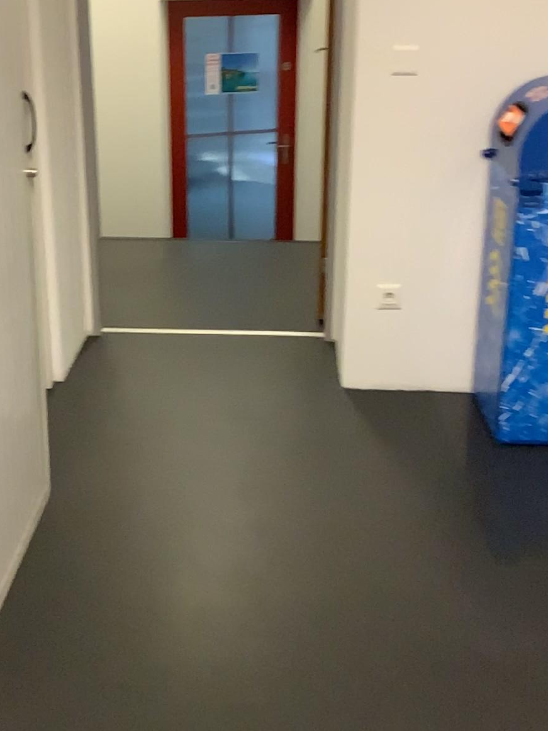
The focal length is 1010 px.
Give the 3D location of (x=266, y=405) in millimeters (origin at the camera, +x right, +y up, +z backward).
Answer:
(-27, -135, -3445)

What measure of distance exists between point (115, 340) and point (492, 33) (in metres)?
1.82

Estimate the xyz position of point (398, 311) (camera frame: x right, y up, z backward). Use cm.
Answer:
(42, 18, -345)

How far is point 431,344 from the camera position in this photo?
352 centimetres

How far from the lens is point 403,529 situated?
278 centimetres

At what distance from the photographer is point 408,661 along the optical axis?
2.31 metres

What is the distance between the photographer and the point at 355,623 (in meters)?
2.42

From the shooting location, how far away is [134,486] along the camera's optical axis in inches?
116

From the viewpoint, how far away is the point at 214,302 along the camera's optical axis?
14.1 ft

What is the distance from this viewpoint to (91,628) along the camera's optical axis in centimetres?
237

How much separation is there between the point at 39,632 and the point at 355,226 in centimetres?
167

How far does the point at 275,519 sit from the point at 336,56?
173 cm

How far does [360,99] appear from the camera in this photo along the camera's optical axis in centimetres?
319

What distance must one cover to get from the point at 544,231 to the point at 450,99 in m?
0.55

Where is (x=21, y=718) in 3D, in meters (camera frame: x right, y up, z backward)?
(-0.52, -0.71, -2.12)

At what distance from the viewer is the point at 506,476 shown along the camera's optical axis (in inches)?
120
